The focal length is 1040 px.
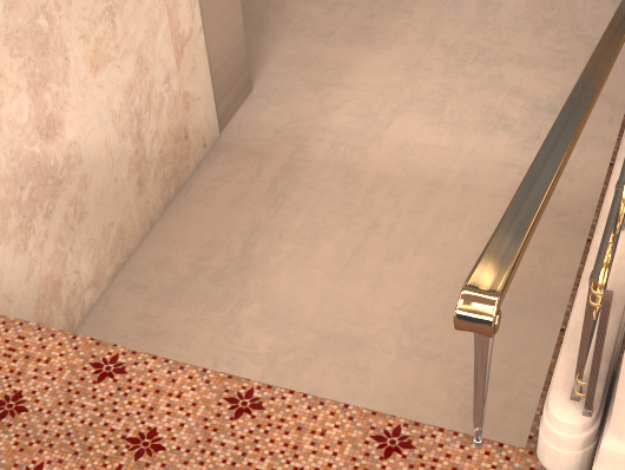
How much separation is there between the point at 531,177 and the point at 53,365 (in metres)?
1.92

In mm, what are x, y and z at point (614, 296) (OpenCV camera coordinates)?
(1079, 221, 3681)

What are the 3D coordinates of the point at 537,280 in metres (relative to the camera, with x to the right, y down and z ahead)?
(1.83, 0.37, 8.40)

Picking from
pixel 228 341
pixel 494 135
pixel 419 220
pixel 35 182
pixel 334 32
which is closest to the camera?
pixel 35 182

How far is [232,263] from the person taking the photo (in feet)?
28.9

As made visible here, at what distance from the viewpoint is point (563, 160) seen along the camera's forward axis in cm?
388

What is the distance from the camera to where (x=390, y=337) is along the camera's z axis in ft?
26.4

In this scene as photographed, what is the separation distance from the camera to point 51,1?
23.9 ft

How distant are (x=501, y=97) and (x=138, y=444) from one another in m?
7.52

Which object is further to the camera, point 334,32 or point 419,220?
point 334,32

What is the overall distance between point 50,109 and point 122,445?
171 inches

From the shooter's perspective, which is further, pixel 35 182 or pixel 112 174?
pixel 112 174

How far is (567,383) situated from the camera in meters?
3.40

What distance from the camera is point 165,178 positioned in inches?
367

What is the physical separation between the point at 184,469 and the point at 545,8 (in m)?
9.28

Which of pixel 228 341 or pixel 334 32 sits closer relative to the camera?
pixel 228 341

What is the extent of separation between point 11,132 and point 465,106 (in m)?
4.83

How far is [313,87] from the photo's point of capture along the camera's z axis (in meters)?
10.8

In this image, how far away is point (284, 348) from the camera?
8.03 m

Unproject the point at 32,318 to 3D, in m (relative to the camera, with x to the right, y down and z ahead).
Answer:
(-2.08, 0.62, 7.74)

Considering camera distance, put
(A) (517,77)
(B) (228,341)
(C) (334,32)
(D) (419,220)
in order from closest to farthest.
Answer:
(B) (228,341)
(D) (419,220)
(A) (517,77)
(C) (334,32)

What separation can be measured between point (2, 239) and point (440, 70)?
17.5ft

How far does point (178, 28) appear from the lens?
357 inches
